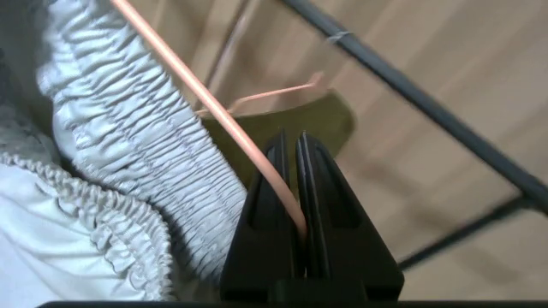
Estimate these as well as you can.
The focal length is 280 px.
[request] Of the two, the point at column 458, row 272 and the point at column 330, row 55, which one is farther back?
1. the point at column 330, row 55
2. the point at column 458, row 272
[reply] 2. the point at column 458, row 272
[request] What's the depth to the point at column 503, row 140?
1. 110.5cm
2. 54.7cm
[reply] 2. 54.7cm
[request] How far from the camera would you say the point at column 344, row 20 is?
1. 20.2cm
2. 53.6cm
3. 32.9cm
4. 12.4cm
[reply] 2. 53.6cm
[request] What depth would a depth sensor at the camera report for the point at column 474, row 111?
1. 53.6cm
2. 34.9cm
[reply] 1. 53.6cm
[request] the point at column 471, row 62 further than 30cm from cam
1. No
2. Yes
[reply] 2. Yes
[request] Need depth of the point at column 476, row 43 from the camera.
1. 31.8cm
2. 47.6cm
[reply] 2. 47.6cm
